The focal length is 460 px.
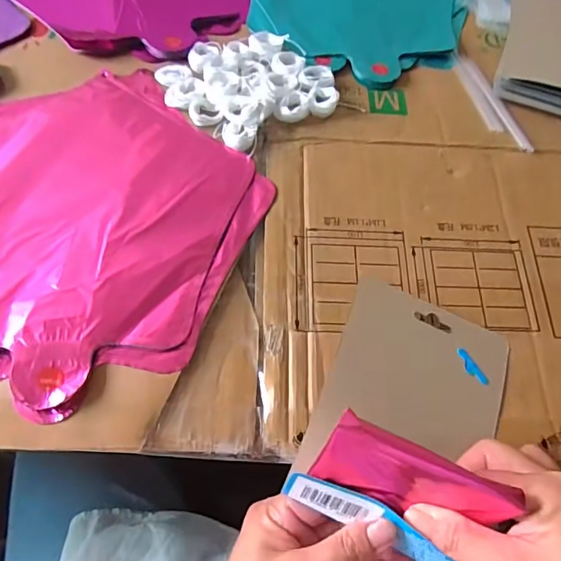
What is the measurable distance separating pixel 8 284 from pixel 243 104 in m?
0.218

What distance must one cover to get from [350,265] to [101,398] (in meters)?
0.189

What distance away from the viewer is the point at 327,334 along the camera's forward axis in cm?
31.5

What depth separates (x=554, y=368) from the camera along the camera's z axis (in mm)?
315

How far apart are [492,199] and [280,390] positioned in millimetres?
228

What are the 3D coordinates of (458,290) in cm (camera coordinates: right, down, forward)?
(12.9, 0.7, 33.5)

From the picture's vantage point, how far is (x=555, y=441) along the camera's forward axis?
0.972ft

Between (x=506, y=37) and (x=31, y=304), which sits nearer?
(x=31, y=304)

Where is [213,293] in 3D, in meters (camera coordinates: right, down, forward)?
(-0.046, 0.009, 0.321)

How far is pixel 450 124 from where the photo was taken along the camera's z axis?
1.322 ft

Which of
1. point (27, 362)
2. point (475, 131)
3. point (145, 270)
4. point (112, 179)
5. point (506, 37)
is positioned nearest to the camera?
point (27, 362)

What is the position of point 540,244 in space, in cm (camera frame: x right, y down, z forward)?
(20.0, -2.7, 35.7)

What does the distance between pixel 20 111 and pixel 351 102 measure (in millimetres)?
278

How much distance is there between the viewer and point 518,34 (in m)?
0.461

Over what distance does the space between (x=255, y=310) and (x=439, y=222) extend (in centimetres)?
15.9

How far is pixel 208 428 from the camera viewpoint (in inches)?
11.24

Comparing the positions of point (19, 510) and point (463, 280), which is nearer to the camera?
point (463, 280)

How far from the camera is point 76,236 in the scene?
325mm

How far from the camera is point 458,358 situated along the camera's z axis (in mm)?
306

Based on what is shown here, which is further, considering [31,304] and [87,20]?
[87,20]

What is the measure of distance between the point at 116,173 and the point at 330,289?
184mm

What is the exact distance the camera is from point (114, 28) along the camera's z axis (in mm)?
431

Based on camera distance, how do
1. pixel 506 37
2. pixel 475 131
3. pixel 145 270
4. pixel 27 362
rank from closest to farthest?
1. pixel 27 362
2. pixel 145 270
3. pixel 475 131
4. pixel 506 37
